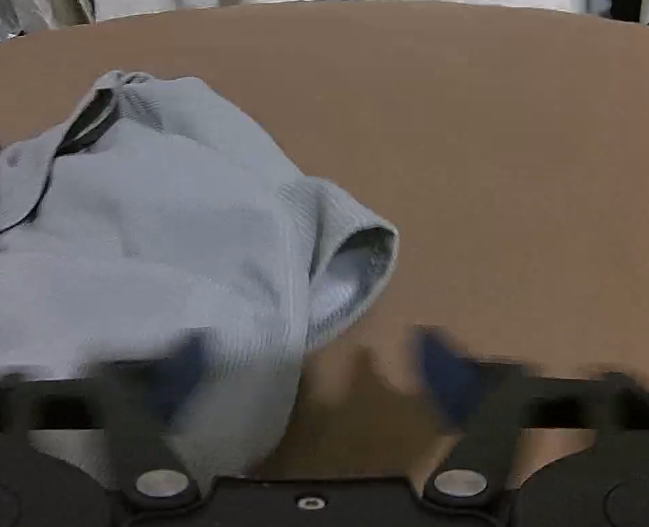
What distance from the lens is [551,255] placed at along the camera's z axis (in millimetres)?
254

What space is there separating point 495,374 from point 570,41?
1.432 ft

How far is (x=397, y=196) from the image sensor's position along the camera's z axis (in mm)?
303

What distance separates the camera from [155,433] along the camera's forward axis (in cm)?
6.9

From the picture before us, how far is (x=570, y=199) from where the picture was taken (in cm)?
27.9

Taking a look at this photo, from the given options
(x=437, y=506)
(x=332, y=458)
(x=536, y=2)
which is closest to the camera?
(x=437, y=506)

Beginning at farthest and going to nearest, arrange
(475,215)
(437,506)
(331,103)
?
(331,103), (475,215), (437,506)

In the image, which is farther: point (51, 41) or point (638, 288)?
point (51, 41)

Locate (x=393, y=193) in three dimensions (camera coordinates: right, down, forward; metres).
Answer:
(0.043, -0.043, 0.305)

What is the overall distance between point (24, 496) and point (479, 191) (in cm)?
28.8

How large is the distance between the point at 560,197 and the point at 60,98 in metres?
0.507

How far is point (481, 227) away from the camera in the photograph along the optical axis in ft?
0.904

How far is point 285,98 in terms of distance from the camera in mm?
399

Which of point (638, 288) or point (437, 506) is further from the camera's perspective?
point (638, 288)

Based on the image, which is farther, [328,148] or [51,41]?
[51,41]

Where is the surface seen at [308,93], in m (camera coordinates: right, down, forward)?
(-0.013, -0.141, 0.400)

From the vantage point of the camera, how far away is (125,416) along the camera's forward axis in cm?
7.3

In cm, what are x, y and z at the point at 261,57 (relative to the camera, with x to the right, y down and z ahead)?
(-6.1, -20.0, 45.8)

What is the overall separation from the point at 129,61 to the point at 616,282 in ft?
1.740

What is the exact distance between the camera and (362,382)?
225mm

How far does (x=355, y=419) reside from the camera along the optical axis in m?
0.214

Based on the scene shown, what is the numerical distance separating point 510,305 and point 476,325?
0.022 metres
